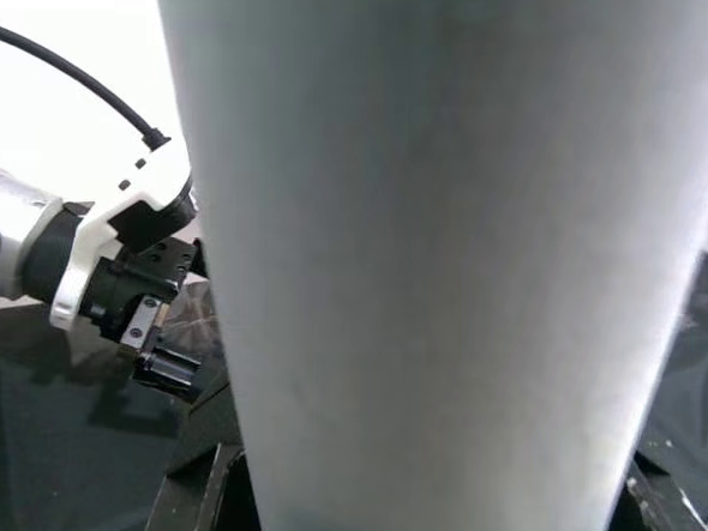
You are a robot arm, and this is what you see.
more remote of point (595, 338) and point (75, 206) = point (75, 206)
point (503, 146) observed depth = 4.0cm
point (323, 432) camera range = 5.6cm
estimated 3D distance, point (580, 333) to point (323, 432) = 3.0cm
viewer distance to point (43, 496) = 25.2cm
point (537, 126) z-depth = 4.0cm
